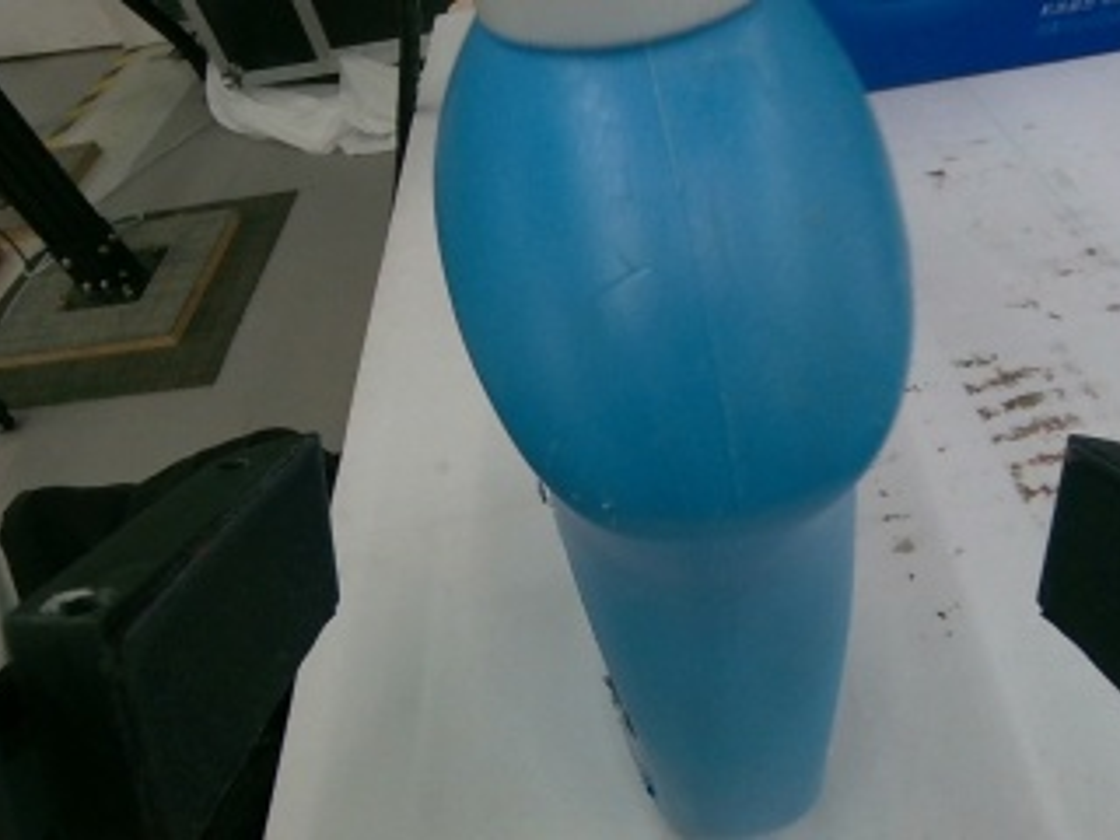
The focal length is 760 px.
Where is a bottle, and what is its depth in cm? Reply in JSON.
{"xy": [680, 351], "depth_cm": 7.3}
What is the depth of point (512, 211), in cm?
7.8
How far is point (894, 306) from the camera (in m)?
0.079
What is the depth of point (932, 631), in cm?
20.6
